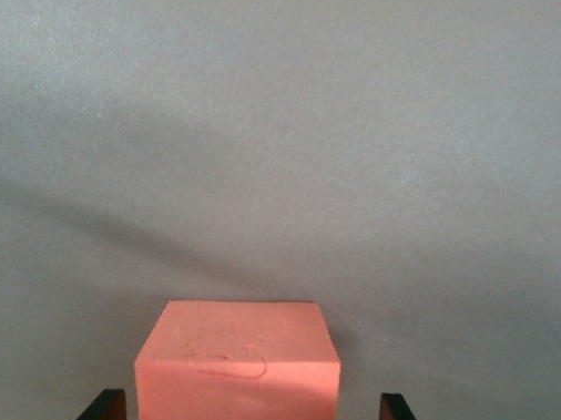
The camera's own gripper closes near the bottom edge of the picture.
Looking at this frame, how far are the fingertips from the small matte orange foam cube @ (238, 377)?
Approx. 5.3 cm.
